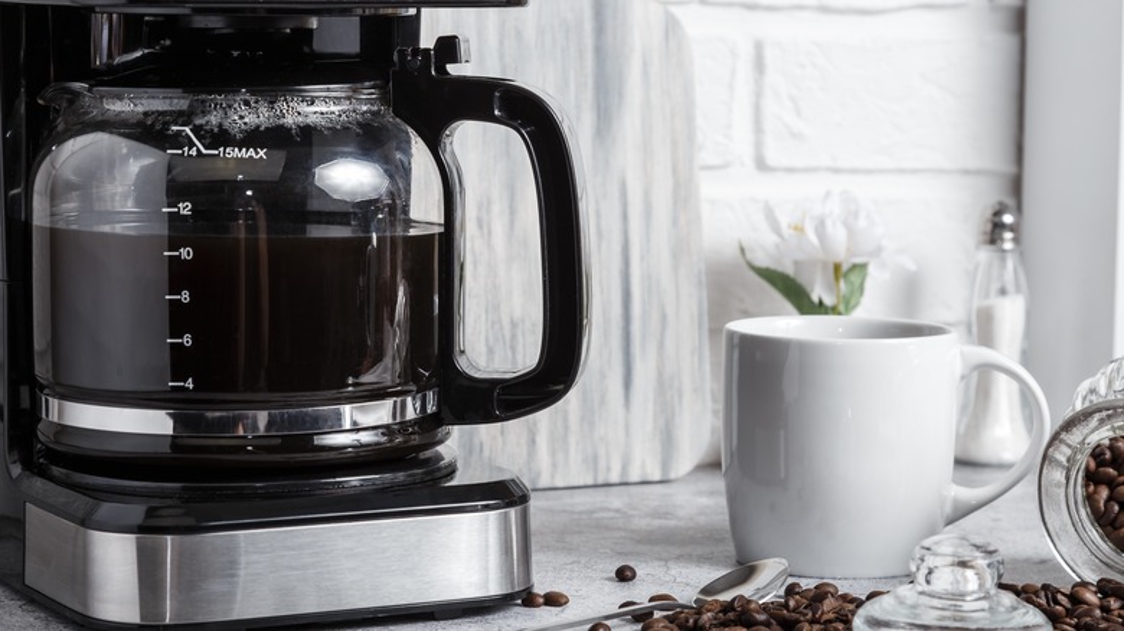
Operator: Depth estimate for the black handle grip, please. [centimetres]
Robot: From the look of it, the black handle grip is 86.3 centimeters from the camera.
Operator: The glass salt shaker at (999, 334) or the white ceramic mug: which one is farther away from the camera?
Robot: Measured from the camera, the farther of the glass salt shaker at (999, 334) and the white ceramic mug is the glass salt shaker.
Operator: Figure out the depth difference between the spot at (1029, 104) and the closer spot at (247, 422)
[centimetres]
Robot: From the viewpoint, the spot at (1029, 104) is farther than the spot at (247, 422) by approximately 34.9 centimeters.
